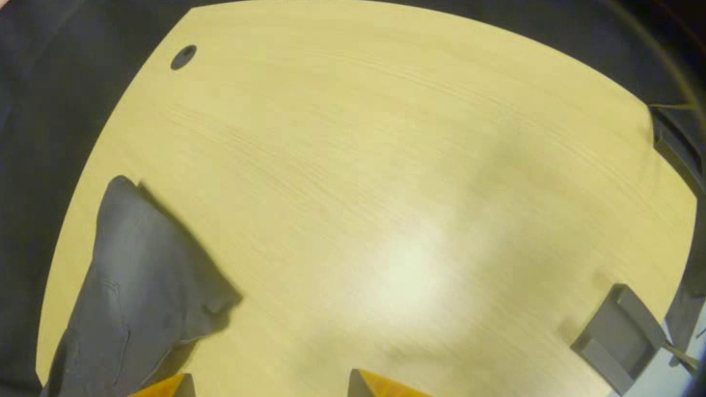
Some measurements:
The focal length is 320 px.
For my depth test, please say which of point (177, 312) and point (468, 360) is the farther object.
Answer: point (177, 312)
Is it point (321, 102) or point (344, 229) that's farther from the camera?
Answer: point (321, 102)
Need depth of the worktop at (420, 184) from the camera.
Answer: 20.4 centimetres
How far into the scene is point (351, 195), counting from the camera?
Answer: 21.7 centimetres
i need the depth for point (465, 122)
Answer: 20.7 centimetres
